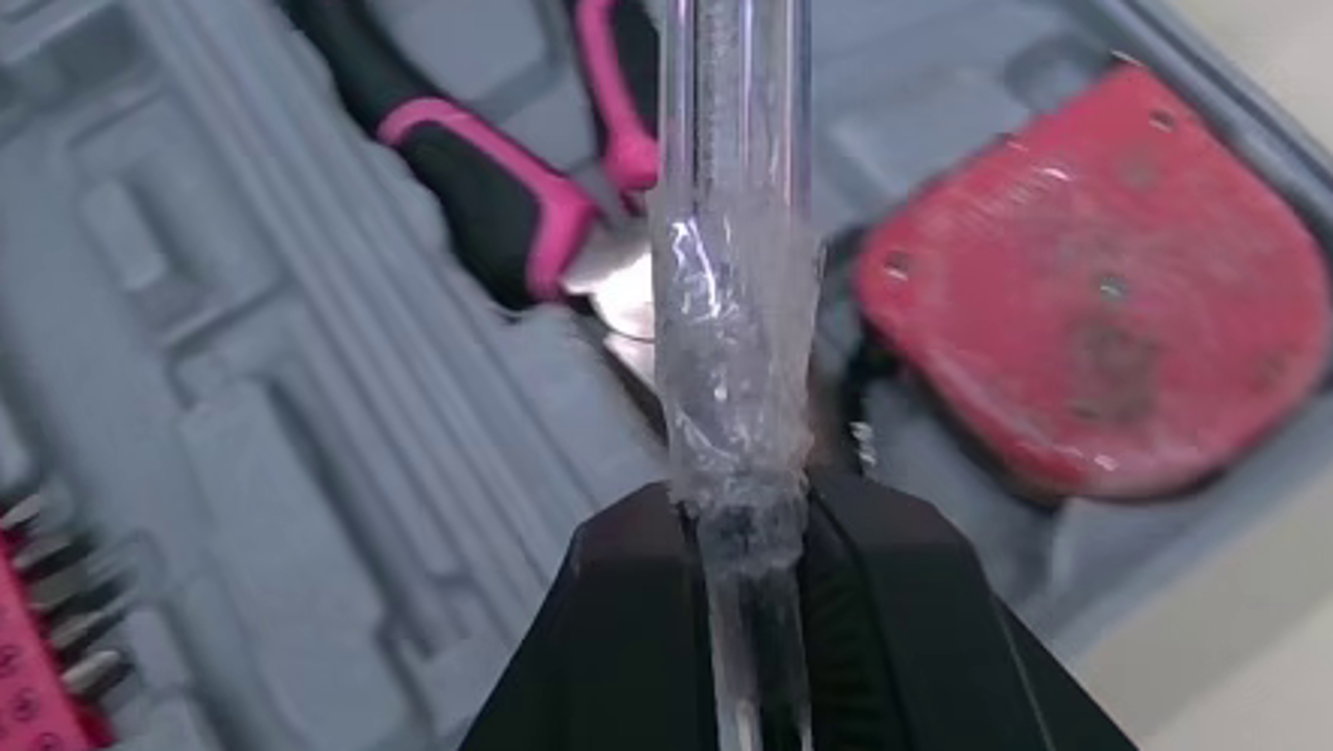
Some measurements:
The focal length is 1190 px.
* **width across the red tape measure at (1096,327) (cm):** 6
